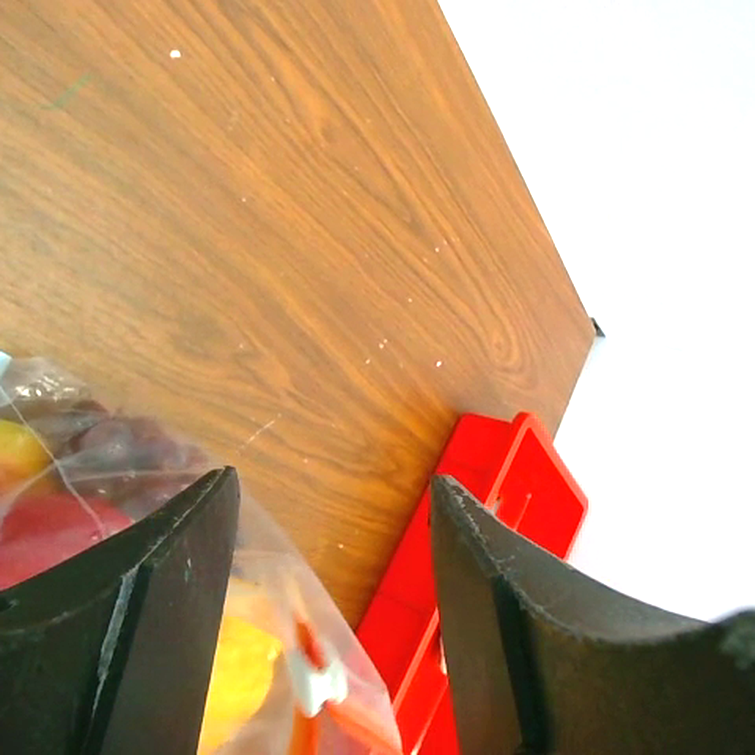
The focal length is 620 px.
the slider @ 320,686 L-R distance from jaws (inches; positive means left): 0.1
